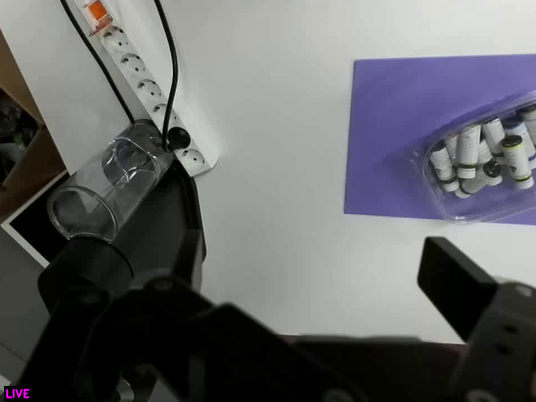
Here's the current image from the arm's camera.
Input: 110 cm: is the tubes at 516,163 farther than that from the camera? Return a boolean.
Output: false
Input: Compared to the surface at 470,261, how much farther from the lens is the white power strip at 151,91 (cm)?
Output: 48.6
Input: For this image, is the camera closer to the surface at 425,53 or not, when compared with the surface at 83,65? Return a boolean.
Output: true
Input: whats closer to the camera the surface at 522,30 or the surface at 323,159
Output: surface at 522,30
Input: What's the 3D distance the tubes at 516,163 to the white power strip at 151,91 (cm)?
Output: 52.7
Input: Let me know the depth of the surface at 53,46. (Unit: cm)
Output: 63.9
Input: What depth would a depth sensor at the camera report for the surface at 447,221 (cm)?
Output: 69.4
